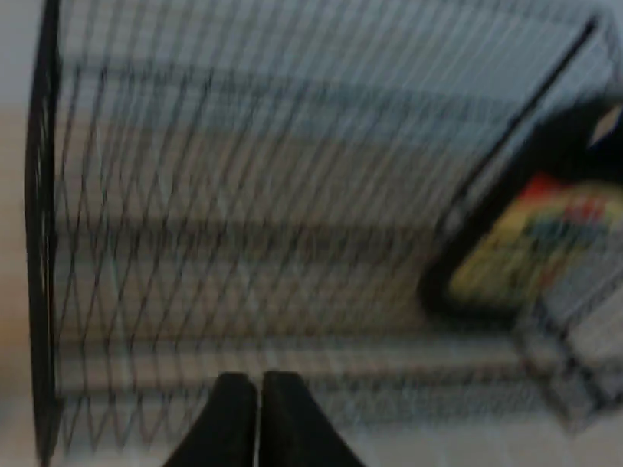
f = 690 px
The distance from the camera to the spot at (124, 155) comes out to 0.506 m.
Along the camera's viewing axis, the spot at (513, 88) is 0.680 m out.
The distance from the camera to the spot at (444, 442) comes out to 0.427 m.
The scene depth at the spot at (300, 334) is 0.445 m.
